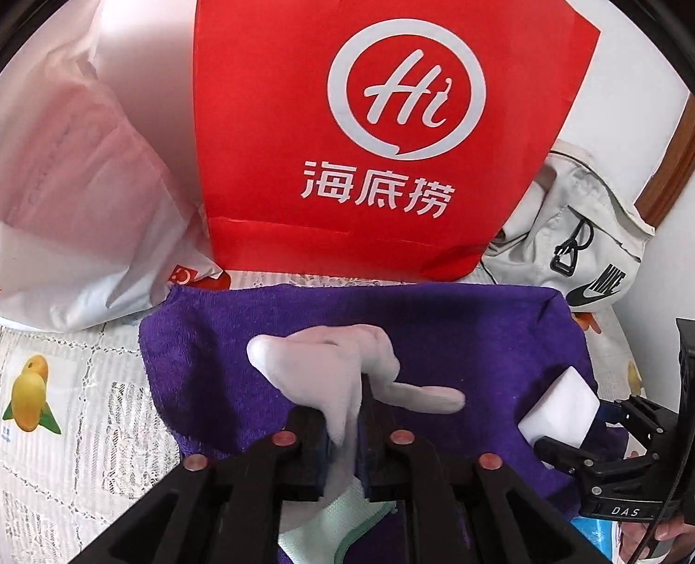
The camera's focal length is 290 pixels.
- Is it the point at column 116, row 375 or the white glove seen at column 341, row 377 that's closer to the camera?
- The white glove seen at column 341, row 377 is in front.
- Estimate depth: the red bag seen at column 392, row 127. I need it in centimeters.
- Depth: 13.8 cm.
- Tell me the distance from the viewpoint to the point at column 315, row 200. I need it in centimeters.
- Somewhere near 17.4 cm.
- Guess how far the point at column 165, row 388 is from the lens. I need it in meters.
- Roughly 0.111 m from the viewpoint.
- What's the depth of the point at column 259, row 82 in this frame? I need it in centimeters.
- It's 11.2 cm away.
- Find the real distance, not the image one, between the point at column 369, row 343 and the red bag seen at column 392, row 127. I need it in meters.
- About 0.113 m apart.
